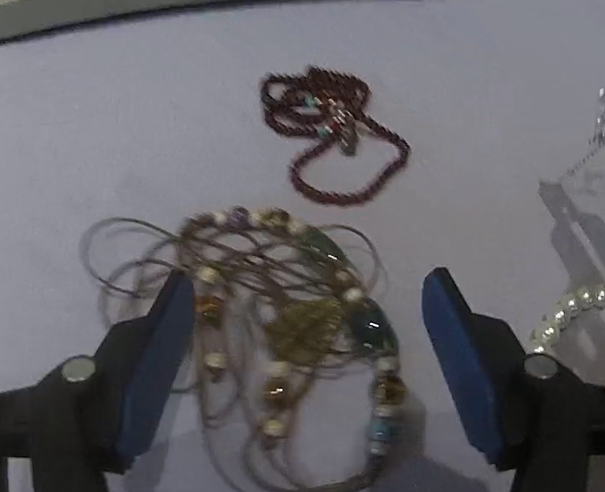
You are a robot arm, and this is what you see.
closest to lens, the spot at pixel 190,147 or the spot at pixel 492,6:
The spot at pixel 190,147
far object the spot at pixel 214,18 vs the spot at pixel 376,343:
The spot at pixel 214,18
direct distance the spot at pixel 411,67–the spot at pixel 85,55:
7.1 in
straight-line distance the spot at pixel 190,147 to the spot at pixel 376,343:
4.3 in
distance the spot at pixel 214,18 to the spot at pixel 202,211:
5.3 in
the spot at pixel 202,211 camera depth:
6.6 in
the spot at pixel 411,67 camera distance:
9.0 in
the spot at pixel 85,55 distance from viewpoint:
8.2 in
